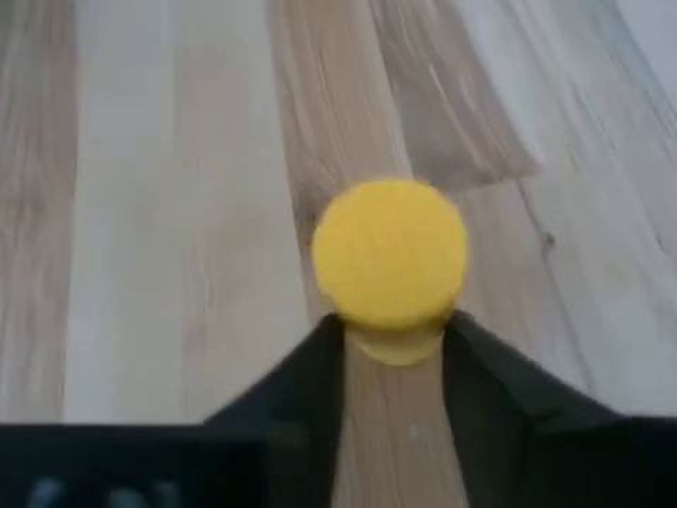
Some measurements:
Operator: Please give distance of the spot at pixel x=114, y=326 from the spot at pixel x=193, y=342. Measure in millimetres. Leave out the unit.
Robot: 31
Operator: The spot at pixel x=114, y=326 and the spot at pixel x=459, y=345: which is further from the camera?
Robot: spot at pixel x=114, y=326
Operator: How far does the spot at pixel x=272, y=215 sit from the spot at pixel x=600, y=168, in millimetres? Leave out the unit.
Robot: 108
Operator: Work out how far the spot at pixel x=272, y=215 is from the camera's viewpoint. Measure in millimetres. Leave out the unit.
Robot: 161
